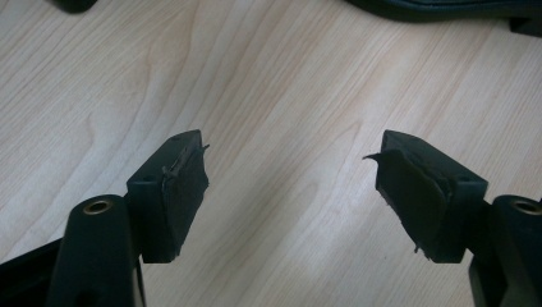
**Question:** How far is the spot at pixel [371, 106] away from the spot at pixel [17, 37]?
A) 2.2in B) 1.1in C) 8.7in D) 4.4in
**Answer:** C

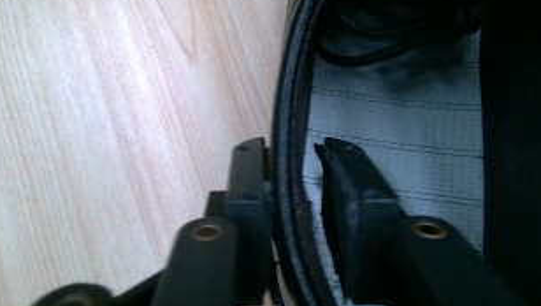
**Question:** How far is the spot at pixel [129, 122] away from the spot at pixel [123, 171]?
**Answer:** 0.8in.

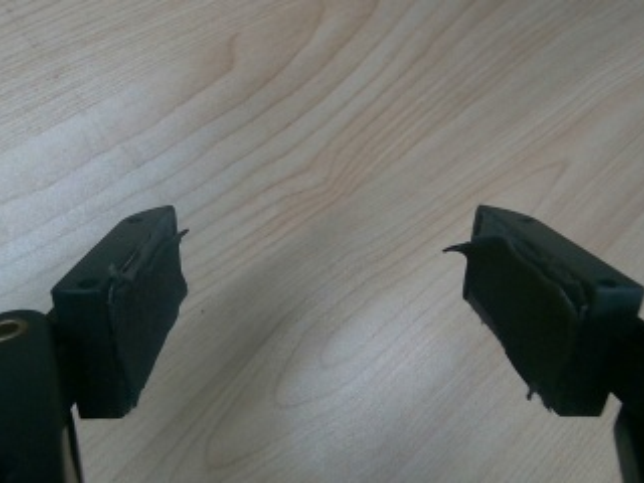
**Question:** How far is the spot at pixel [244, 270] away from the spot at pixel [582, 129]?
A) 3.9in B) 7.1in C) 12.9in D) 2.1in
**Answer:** B

